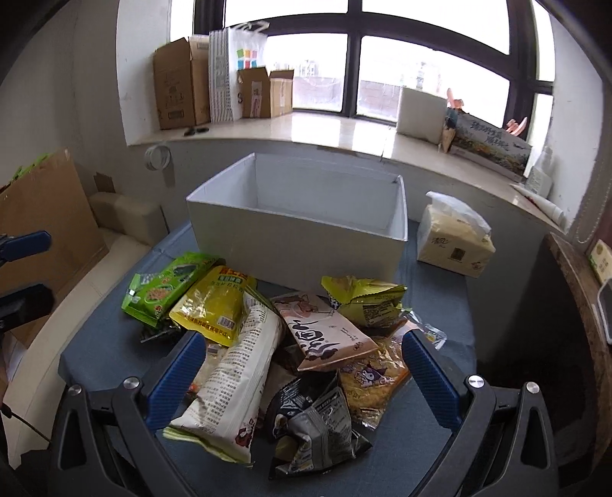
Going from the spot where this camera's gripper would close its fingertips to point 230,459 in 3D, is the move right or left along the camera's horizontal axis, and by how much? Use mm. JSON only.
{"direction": "left", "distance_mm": 58}

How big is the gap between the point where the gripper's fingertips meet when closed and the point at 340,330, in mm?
78

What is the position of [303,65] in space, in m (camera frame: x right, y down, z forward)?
(0.007, -0.885, 0.765)

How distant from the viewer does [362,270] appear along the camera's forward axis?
0.919ft

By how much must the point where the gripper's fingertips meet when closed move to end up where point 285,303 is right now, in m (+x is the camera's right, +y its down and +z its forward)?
(-0.021, 0.009, 0.146)

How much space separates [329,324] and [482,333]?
2.397 ft

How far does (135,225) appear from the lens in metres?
0.780

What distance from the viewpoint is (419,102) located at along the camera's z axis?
0.569 meters

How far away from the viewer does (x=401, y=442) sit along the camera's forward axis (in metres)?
0.180

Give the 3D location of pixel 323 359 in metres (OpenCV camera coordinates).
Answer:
(0.016, 0.071, 0.167)

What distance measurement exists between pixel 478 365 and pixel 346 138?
98.8cm

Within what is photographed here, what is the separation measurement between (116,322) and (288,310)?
0.890 feet

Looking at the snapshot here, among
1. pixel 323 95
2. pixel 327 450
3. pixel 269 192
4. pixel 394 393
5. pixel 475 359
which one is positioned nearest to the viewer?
pixel 327 450

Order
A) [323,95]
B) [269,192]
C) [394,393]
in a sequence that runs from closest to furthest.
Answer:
1. [394,393]
2. [269,192]
3. [323,95]

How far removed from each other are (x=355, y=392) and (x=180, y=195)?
30.90 inches

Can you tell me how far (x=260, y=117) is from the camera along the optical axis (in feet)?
2.478

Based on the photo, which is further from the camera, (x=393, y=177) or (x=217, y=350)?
(x=393, y=177)

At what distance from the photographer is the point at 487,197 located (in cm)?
37.7

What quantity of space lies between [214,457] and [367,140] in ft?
2.232

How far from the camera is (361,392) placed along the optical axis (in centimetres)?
19.8

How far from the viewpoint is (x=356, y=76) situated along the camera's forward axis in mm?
718

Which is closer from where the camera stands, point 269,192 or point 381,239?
point 381,239

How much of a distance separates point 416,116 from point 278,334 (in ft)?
2.616

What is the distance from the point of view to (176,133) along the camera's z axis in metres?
0.649

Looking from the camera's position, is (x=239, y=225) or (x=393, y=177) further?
(x=393, y=177)

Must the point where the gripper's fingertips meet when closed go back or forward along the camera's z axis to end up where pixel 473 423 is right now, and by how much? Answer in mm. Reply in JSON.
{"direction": "back", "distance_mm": 87}

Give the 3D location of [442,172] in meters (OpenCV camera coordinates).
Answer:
(0.296, -0.193, 0.405)
